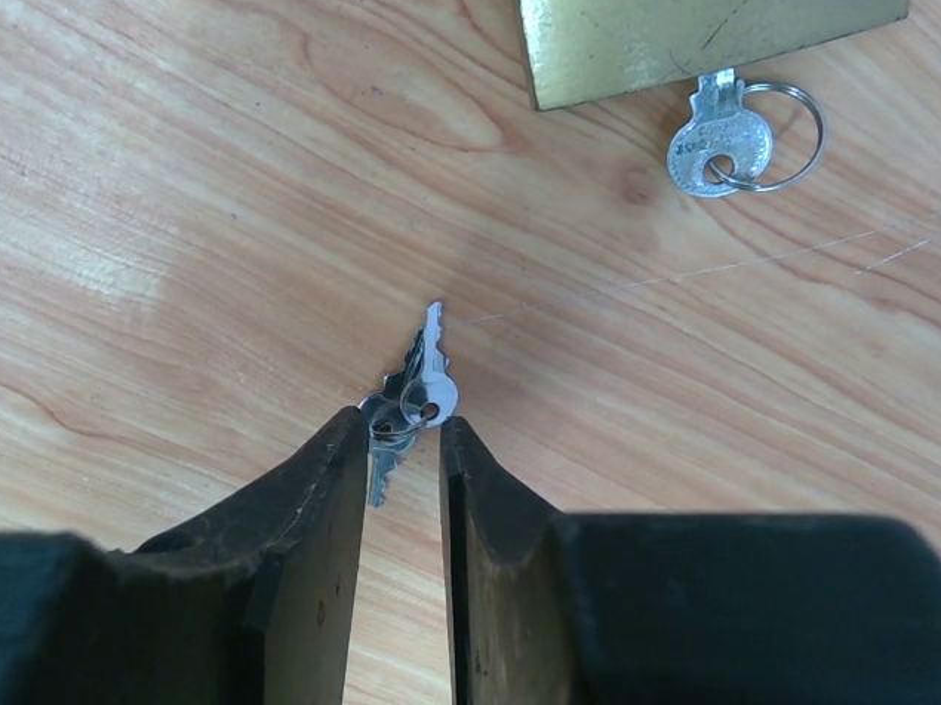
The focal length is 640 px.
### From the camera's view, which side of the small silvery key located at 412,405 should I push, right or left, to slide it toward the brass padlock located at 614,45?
Left.

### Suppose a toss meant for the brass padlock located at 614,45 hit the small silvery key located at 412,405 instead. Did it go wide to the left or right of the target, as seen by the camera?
Left.

